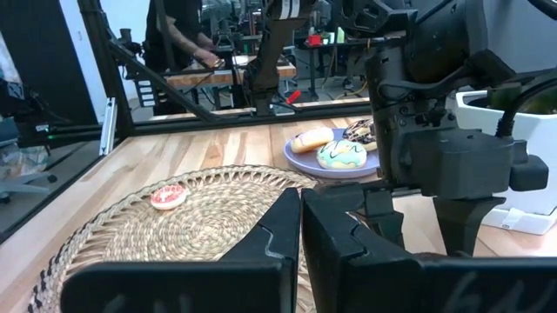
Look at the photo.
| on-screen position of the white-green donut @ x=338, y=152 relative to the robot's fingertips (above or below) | Above. |
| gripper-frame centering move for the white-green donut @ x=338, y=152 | Right 0.09 m / down 0.10 m. |
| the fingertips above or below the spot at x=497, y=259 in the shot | Above. |
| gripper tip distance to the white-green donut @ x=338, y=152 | 0.38 m. |
